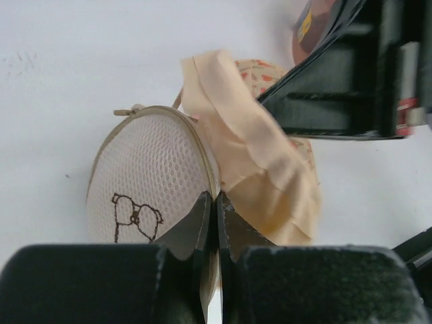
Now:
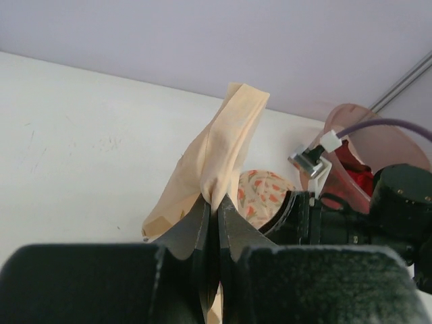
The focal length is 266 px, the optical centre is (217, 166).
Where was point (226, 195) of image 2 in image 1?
moved
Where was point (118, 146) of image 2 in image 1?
[35, 63]
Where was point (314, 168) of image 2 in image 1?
moved
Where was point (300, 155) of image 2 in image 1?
moved
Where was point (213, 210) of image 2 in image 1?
on the gripper
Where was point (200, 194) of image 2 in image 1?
moved
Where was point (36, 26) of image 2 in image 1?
out of view
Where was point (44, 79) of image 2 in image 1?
out of view
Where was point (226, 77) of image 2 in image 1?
out of view
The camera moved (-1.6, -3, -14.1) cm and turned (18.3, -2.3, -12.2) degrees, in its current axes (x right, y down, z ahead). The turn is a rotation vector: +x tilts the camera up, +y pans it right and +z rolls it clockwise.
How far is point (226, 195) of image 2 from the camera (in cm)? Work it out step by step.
Match in image 1: it moved, so can't triangulate
Depth: about 13.6 cm
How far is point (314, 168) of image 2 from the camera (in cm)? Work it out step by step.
Match in image 1: it moved, so can't triangulate
Depth: about 32.3 cm
